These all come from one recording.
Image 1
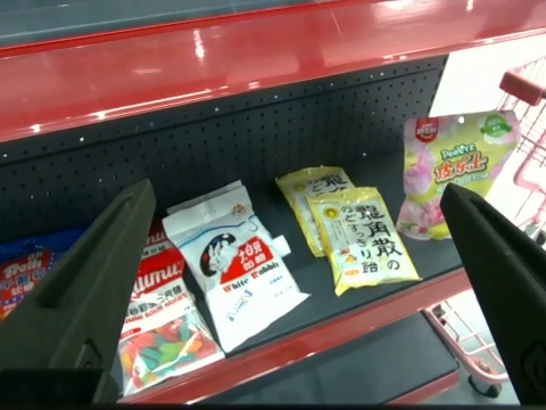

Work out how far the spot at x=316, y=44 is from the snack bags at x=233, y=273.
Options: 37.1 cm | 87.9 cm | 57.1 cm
37.1 cm
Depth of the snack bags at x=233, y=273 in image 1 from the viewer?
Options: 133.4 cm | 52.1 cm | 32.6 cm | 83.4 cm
52.1 cm
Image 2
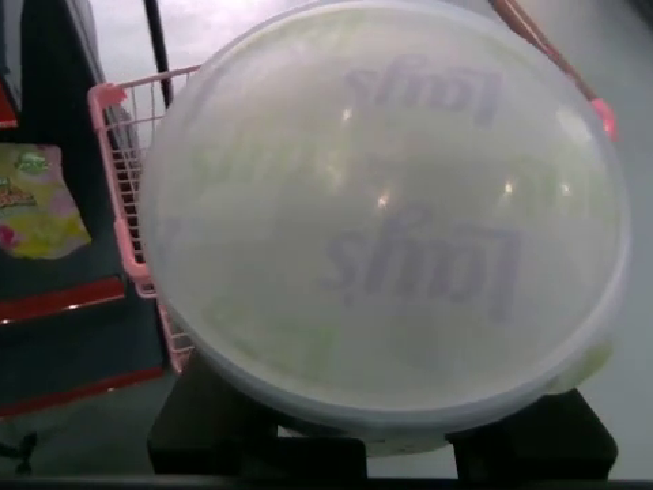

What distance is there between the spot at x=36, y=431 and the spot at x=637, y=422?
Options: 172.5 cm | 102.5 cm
172.5 cm
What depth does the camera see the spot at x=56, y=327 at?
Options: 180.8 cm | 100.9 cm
100.9 cm
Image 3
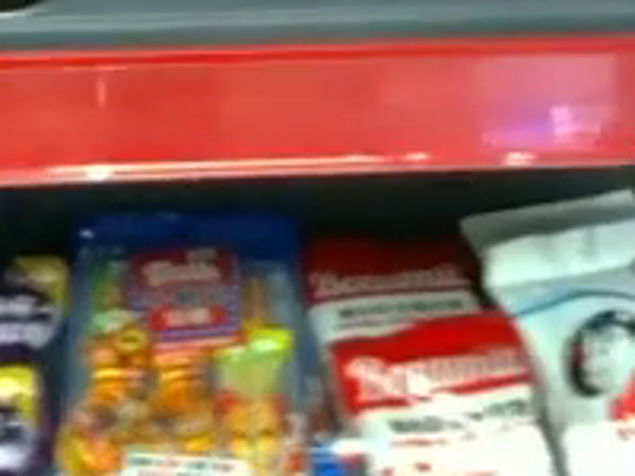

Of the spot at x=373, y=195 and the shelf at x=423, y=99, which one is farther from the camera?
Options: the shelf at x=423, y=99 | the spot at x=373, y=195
the spot at x=373, y=195
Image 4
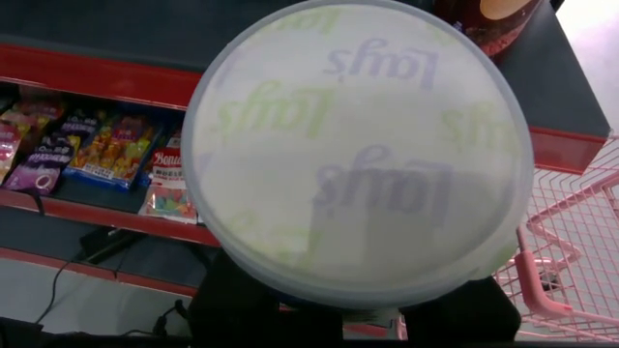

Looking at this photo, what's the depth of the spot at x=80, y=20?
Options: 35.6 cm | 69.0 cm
35.6 cm
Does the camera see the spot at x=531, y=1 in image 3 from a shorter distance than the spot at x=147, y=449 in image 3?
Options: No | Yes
Yes
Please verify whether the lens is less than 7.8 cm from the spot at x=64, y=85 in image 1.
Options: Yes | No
No
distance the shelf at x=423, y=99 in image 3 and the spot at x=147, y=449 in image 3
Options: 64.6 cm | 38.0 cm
38.0 cm
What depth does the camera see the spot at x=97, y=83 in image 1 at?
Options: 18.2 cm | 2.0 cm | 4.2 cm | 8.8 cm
18.2 cm
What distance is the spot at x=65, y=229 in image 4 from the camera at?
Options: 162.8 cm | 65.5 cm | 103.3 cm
103.3 cm
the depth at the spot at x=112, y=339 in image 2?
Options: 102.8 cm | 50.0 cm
102.8 cm
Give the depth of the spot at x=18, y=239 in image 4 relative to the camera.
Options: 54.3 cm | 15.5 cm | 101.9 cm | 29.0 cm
101.9 cm
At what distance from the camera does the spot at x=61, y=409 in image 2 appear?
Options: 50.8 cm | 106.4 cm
106.4 cm
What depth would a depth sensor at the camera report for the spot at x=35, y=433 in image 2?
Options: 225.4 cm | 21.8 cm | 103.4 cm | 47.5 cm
103.4 cm
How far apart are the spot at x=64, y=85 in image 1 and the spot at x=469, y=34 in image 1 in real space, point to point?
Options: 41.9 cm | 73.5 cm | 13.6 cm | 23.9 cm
23.9 cm
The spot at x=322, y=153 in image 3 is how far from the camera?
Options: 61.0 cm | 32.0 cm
32.0 cm
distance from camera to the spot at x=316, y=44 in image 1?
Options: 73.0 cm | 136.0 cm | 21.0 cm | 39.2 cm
21.0 cm
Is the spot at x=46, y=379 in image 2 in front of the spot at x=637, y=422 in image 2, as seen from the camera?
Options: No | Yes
Yes
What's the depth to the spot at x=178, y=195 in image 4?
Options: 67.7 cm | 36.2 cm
67.7 cm
